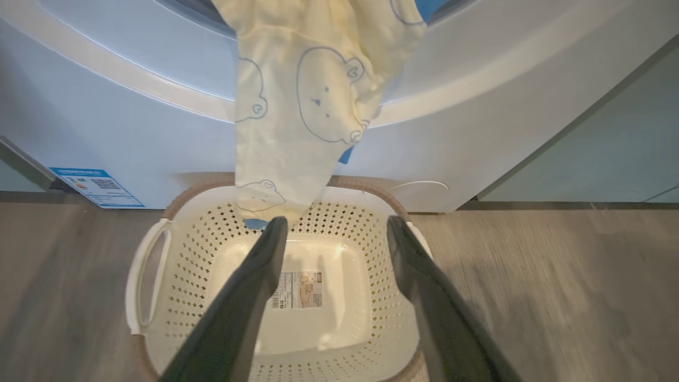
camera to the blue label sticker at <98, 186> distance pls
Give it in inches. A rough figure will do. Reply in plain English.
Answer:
Approximately 13 inches.
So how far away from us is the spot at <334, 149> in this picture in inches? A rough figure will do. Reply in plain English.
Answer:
About 9 inches.
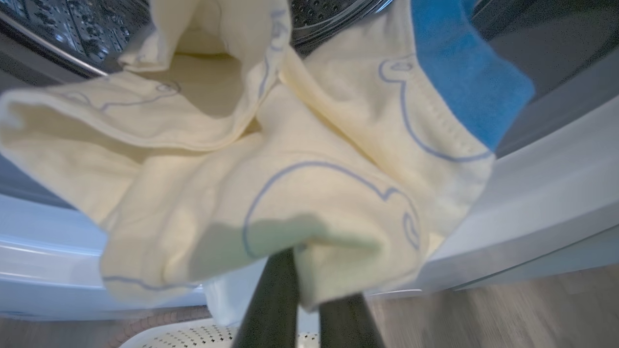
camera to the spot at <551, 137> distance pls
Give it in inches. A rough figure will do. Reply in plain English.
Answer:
Approximately 4 inches.
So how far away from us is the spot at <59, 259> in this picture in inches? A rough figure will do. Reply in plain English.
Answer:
About 6 inches.
